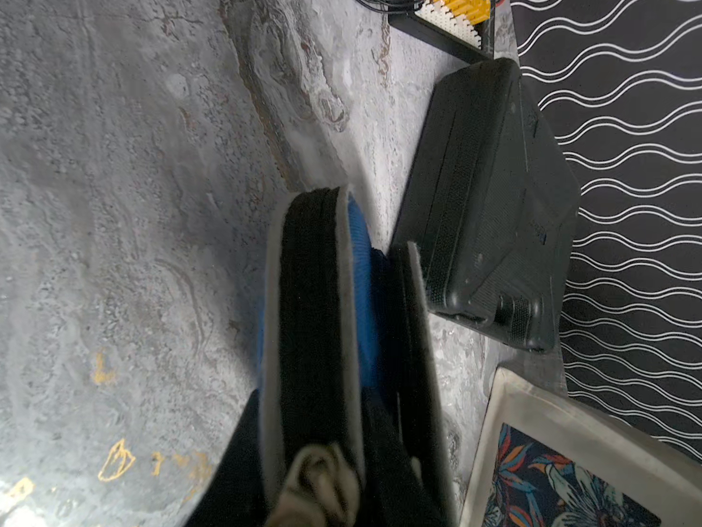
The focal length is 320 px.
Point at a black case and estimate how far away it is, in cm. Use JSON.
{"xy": [492, 192], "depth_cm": 23.3}
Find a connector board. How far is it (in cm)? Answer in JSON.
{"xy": [454, 19], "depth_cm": 28.0}
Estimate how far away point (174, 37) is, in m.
0.153
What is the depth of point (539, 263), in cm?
29.2
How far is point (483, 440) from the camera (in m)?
0.382
